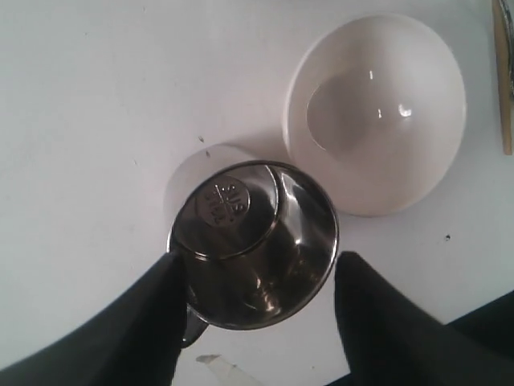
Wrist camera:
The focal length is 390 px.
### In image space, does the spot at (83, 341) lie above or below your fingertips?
below

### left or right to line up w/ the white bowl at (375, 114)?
right

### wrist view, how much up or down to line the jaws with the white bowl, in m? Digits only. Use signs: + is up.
+0.015

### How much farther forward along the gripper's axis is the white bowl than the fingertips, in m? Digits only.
0.167

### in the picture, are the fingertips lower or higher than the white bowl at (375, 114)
lower

